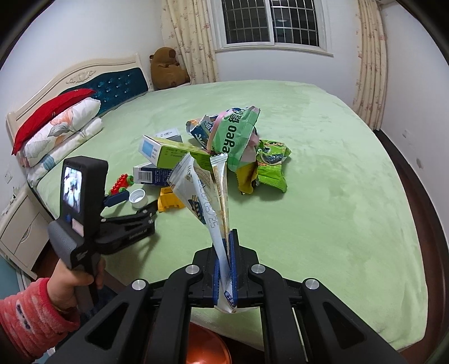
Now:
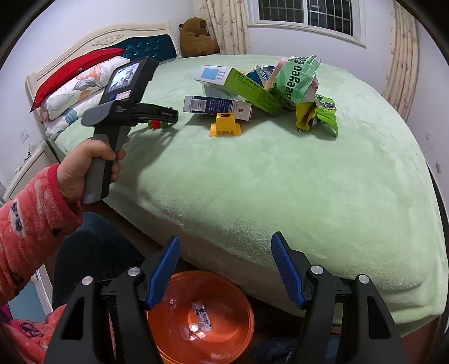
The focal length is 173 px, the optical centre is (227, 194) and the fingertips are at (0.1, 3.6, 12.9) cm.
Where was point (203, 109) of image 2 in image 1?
[150, 180]
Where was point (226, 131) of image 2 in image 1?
[172, 205]
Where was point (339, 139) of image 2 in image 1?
[288, 194]
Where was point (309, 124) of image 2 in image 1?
[252, 186]
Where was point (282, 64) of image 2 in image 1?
[218, 124]
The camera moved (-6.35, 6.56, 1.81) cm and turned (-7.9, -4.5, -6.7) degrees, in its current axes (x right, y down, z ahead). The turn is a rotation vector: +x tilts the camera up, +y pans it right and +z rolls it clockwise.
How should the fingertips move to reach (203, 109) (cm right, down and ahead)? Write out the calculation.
Same point in image 1: (150, 180)
Lens distortion: too large to triangulate
Depth ≈ 25.6 cm
Right of the camera ≈ -3.8 cm
Down from the camera ≈ -13.9 cm
Offset = (right, down, depth) - fingertips = (-3.8, -13.9, 25.6) - (0.1, 3.6, 12.9) = (-3.9, -17.5, 12.7) cm
Would the fingertips close on that exact spot? no
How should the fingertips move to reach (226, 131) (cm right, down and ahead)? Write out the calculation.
Same point in image 1: (172, 205)
Lens distortion: small
Corrected for the turn = (172, 205) rotated by (7.9, 4.5, 6.7) degrees = (187, 176)
Disparity in y = 176 - 131 = 45 px
Pixels from centre = 176 - 194 = -18 px
Depth = (focal length * move down - pixels from centre * move ahead) / disparity = (173 * 6.56 - (-18) * 1.81) / 45 = (1134.88 - (-32.58)) / 45 = 1167.46 / 45 = 25.9 cm
Right of the camera ≈ -0.1 cm
Down from the camera ≈ -9.9 cm
Offset = (right, down, depth) - fingertips = (-0.1, -9.9, 25.9) - (0.1, 3.6, 12.9) = (-0.2, -13.5, 13.0) cm
Would the fingertips close on that exact spot? no
